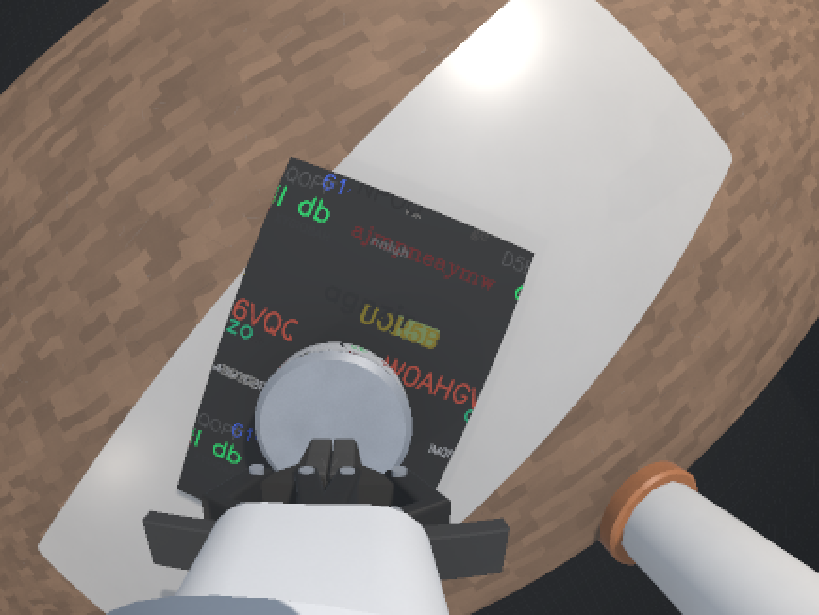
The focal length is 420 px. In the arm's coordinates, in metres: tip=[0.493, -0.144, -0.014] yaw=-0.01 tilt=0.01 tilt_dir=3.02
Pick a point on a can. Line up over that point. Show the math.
Can: pixel (334, 406)
Spot straight below the gripper: (342, 406)
Offset right in the picture ≈ -0.004 m
Offset up in the picture ≈ 0.000 m
Picture right, in the arm's axes = (cos(yaw), sin(yaw)) = (cos(-0.01), sin(-0.01)) = (1.000, -0.010)
Picture up, in the arm's axes = (-sin(yaw), cos(yaw)) = (0.010, 1.000)
Move = offset right × picture right + offset up × picture up = -0.004 × (1.000, -0.010) + 0.000 × (0.010, 1.000) = (-0.004, 0.000) m
Target = tip + move = (0.493, -0.144) + (-0.004, 0.000) = (0.489, -0.144) m
Distance to move = √((-0.004)² + 0.000²) = 0.004 m
Lined up already (within 0.02 m)? 0.004 < 0.02, so yes
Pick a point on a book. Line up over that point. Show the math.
Book: pixel (368, 299)
Spot straight below the gripper: (342, 406)
Offset right in the picture ≈ 0.013 m
Offset up in the picture ≈ 0.054 m
Picture right, in the arm's axes = (cos(yaw), sin(yaw)) = (cos(-0.01), sin(-0.01)) = (1.000, -0.010)
Picture up, in the arm's axes = (-sin(yaw), cos(yaw)) = (0.010, 1.000)
Move = offset right × picture right + offset up × picture up = 0.013 × (1.000, -0.010) + 0.054 × (0.010, 1.000) = (0.014, 0.054) m
Target = tip + move = (0.493, -0.144) + (0.014, 0.054) = (0.507, -0.090) m
Distance to move = √(0.014² + 0.054²) = 0.056 m
Lined up already (within 0.02 m)? 0.056 ≥ 0.02, so no
